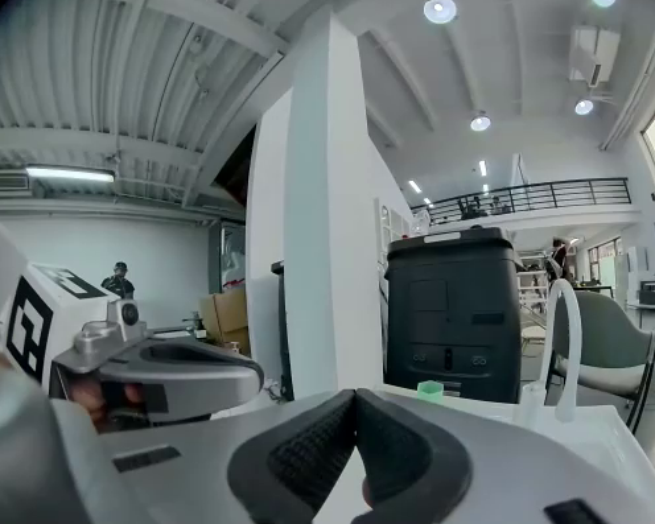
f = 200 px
The depth at the point at (184, 314) is 3.16 meters.
The distance from the camera to the point at (223, 283) exceeds that to the point at (291, 302) by 1.39 meters.
Comparing the point at (303, 440) with the point at (202, 193), the nearer to the camera is the point at (303, 440).
Looking through the camera, the point at (227, 318) is about 1.27 meters away.
